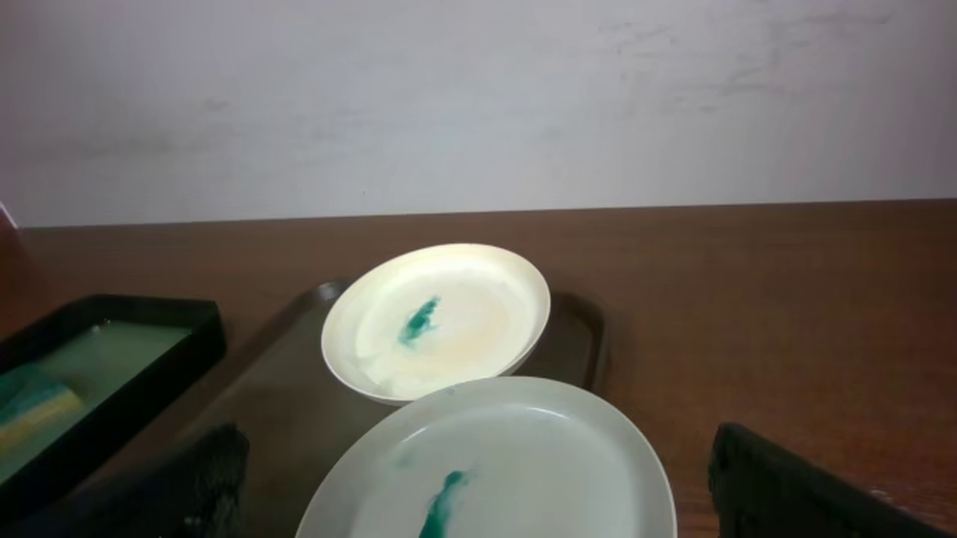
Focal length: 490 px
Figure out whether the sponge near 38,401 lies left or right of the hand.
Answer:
left
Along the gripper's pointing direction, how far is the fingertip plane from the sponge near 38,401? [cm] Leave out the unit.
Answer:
22.0
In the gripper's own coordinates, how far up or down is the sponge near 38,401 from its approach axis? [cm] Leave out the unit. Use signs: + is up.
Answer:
-17.7
